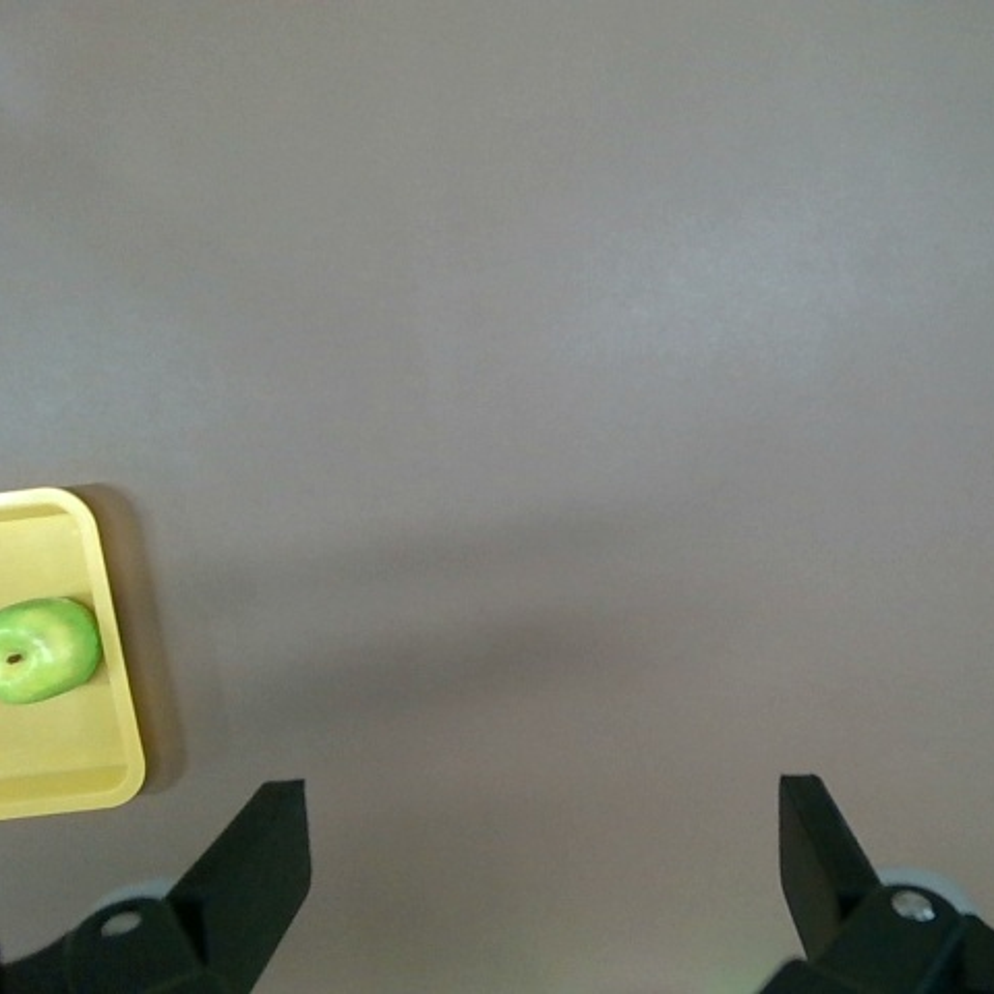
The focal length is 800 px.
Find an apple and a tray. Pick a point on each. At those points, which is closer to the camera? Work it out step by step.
Apple: at (34, 651), depth ≈ 58.7 cm
Tray: at (61, 754), depth ≈ 66.6 cm
Compare the depths: 58.7 < 66.6
Closer: apple
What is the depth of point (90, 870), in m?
0.685
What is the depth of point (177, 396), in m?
0.628
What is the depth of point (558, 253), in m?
0.607
